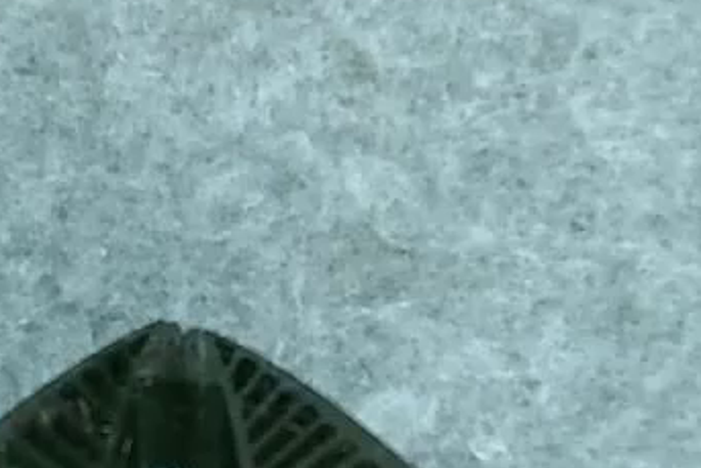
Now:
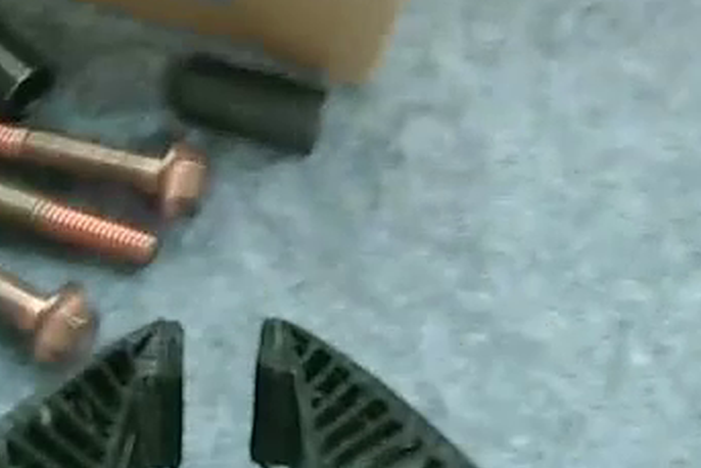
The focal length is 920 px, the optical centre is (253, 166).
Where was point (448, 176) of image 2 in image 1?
out of view
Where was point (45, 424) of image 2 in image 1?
on the gripper
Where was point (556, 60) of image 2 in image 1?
out of view
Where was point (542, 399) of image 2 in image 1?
[507, 11]
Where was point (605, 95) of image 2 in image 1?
out of view
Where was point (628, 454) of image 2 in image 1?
[648, 51]
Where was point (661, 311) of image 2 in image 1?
out of view
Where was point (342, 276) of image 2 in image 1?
out of view
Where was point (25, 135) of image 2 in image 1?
out of view
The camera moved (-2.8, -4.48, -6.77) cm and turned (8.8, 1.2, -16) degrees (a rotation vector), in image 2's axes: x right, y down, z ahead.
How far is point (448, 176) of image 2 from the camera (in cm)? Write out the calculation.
Match in image 1: out of view, so can't triangulate
Estimated depth ≈ 23.2 cm
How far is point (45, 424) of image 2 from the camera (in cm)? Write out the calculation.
Match in image 1: it moves with the camera, so can't triangulate
Estimated depth ≈ 10.5 cm
